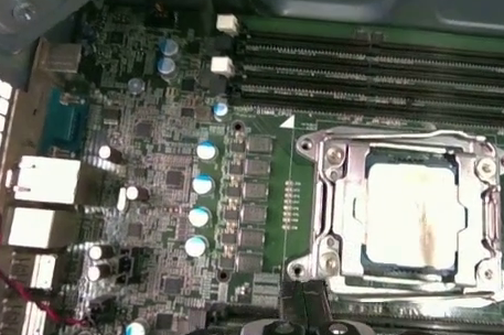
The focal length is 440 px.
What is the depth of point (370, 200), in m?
0.194
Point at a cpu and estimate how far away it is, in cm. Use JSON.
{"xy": [410, 215], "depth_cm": 19.2}
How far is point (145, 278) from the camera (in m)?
0.190
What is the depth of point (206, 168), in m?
0.201
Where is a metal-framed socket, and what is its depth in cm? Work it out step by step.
Location: (328, 223)
Edge pixels: (402, 298), (404, 134)
Apparent span = √((404 − 402)² + (298 − 134)²) = 164 px
Physical span ≈ 7.3 cm
Depth = focal length × physical span ÷ apparent span = 440 × 7.3 ÷ 164 = 19.6 cm
